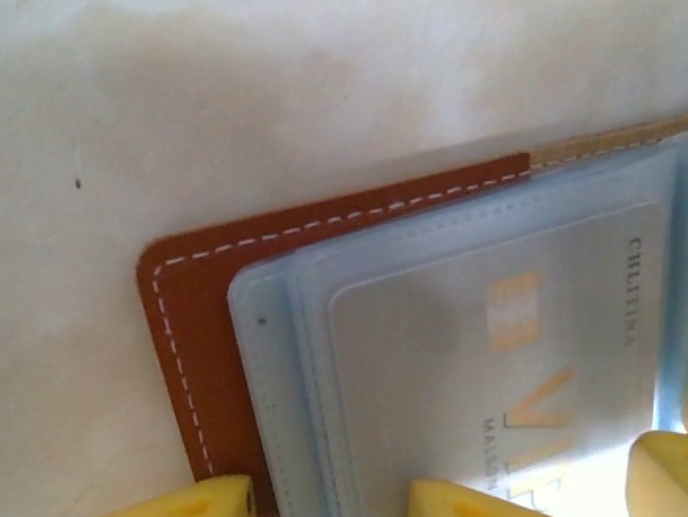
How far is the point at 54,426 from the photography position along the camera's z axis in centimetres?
8.1

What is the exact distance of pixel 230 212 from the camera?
81 millimetres

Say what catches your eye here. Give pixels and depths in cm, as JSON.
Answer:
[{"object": "credit card", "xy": [462, 371], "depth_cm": 9.0}, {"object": "card holder", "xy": [186, 323], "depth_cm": 8.2}]

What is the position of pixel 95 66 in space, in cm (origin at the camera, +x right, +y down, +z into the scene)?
(-2.9, -2.2, 7.1)

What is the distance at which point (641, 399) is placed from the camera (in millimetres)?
105

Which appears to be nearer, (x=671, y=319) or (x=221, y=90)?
(x=221, y=90)

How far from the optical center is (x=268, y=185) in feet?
0.269

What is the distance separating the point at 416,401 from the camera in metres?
0.089

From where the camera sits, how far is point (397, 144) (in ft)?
0.285

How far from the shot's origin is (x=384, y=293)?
0.083m

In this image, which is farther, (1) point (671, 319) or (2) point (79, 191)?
(1) point (671, 319)

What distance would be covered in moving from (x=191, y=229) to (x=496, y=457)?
5.9cm

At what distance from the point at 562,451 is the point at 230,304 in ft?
0.199

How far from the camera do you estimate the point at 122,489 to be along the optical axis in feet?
0.286

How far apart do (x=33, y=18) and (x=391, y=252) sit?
5.0cm

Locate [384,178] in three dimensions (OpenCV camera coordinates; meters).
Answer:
(0.006, -0.011, 0.088)

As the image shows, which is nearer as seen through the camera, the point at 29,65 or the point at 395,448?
the point at 29,65

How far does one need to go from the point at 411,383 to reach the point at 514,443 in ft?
0.074
